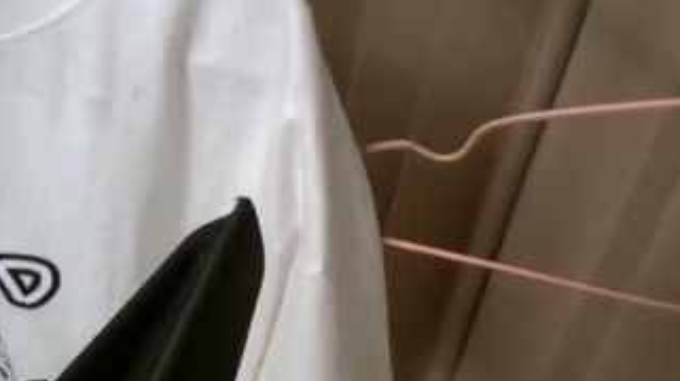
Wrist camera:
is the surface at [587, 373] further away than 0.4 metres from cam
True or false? True.
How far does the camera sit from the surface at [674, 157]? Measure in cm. 71.5 centimetres from the camera.
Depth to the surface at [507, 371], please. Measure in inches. Looks like 40.6 inches.
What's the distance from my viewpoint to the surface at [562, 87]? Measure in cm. Somewhere near 77.9 centimetres.
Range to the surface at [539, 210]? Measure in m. It's about 0.866 metres away.
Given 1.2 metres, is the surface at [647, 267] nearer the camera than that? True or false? True.
